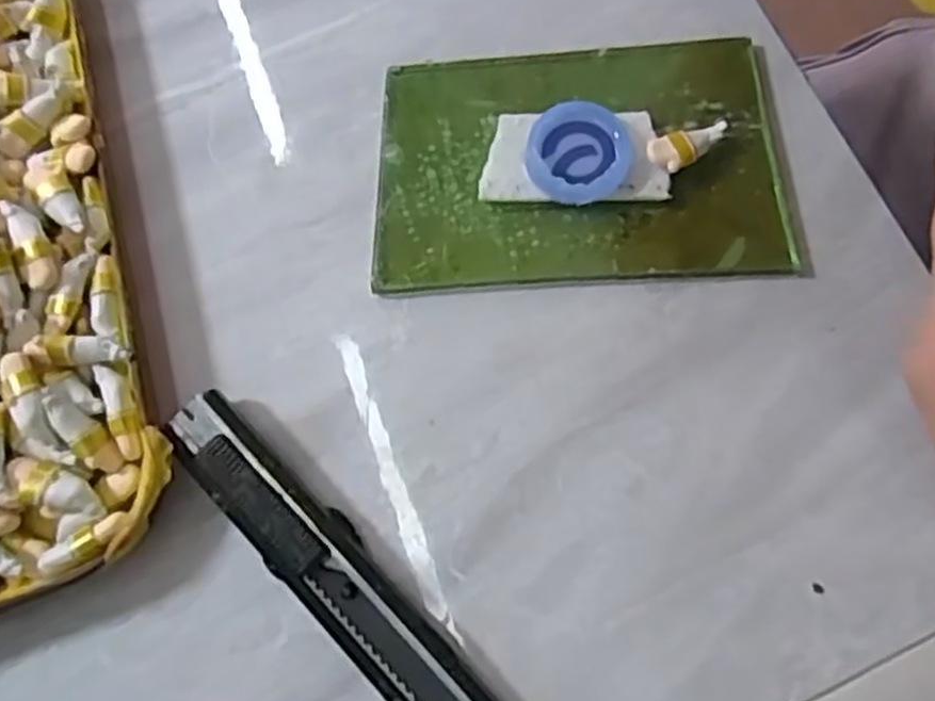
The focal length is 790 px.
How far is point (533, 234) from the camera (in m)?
0.20
